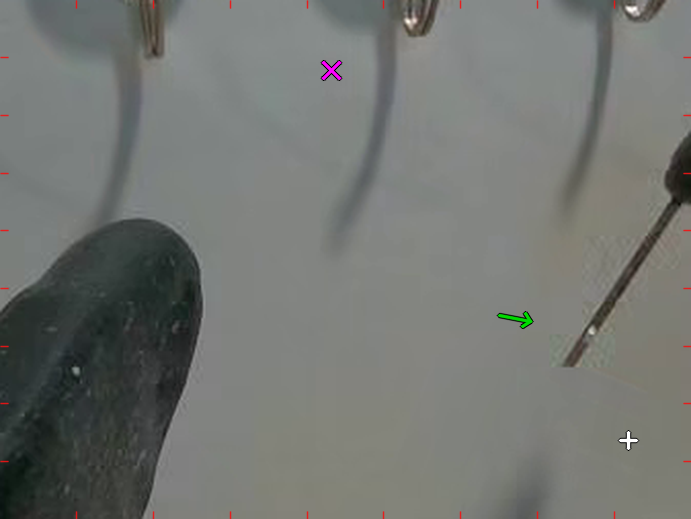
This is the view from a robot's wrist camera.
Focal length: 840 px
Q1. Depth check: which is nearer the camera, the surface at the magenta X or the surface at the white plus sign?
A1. the surface at the magenta X

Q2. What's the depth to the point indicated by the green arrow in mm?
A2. 224 mm

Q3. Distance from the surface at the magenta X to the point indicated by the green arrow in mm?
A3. 86 mm

